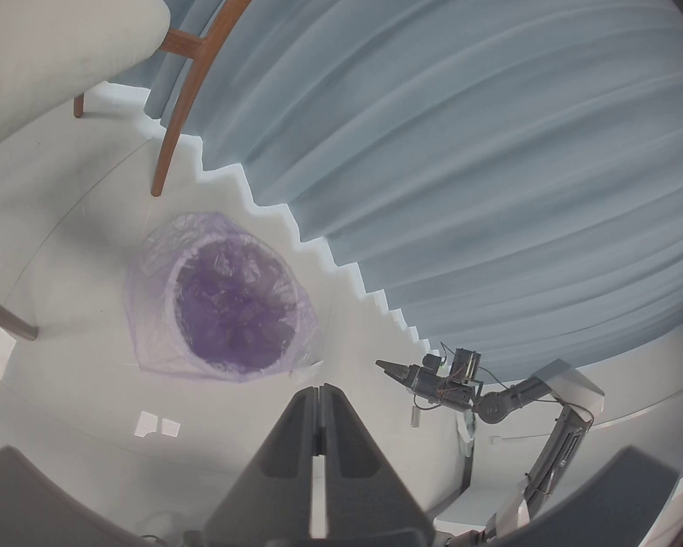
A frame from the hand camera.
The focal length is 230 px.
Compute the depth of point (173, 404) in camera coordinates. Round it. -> roughly 34 cm
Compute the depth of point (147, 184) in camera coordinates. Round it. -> roughly 41 cm
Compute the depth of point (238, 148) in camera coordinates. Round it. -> roughly 53 cm
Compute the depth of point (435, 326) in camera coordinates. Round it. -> roughly 119 cm
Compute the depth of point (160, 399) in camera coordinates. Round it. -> roughly 32 cm
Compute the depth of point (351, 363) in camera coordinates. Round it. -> roughly 82 cm
